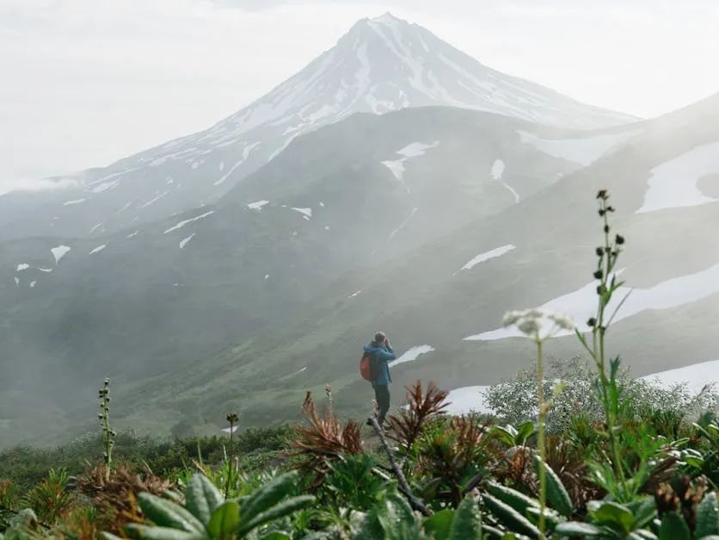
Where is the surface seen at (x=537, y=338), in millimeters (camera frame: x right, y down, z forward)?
(378, 147, 1295)

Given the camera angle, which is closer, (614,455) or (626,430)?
(614,455)

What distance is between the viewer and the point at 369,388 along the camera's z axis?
131 ft

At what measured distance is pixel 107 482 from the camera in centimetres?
191

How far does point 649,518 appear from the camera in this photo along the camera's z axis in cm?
134

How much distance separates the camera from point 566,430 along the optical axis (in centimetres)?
286

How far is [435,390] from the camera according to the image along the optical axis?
7.72 feet

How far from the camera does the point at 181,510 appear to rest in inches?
56.1

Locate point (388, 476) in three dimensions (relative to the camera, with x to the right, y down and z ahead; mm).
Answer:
(94, 674, 2000)

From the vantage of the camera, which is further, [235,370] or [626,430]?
[235,370]

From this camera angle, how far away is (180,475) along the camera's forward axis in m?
2.41

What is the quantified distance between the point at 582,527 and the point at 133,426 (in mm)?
56040

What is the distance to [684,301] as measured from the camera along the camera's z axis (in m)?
34.2

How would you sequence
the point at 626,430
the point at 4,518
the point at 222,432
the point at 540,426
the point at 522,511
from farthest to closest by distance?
the point at 222,432 > the point at 4,518 > the point at 626,430 > the point at 522,511 > the point at 540,426

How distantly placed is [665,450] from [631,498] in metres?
0.73

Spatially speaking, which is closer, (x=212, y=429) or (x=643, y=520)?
(x=643, y=520)

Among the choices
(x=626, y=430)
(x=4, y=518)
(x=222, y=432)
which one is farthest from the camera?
(x=222, y=432)

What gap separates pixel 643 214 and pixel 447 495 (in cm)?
5010

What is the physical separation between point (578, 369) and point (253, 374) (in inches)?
1929

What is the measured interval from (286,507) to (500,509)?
533 mm

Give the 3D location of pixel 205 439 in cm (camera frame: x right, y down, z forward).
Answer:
(-414, 458, 1668)

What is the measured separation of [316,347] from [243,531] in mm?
57980

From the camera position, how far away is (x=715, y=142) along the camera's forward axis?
2097 inches
